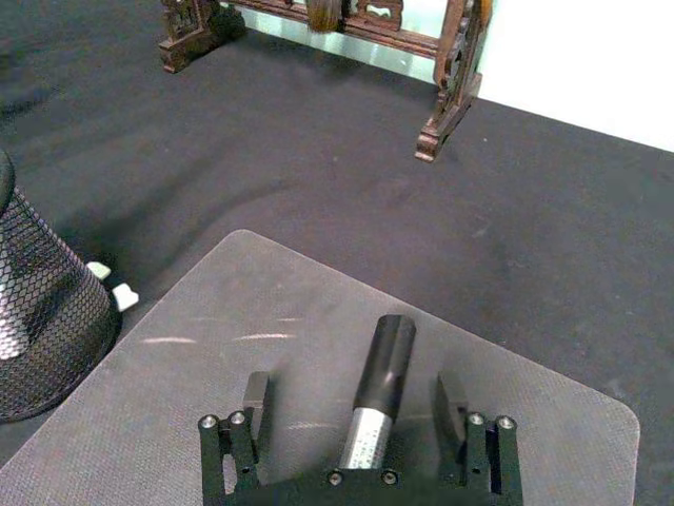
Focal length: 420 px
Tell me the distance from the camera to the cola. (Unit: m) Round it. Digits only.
not in this picture
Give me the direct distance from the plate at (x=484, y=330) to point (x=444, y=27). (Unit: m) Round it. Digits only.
plate not found
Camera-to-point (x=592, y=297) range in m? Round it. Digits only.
0.22
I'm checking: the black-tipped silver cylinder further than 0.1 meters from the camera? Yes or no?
yes
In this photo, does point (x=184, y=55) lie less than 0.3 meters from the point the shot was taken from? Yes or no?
no
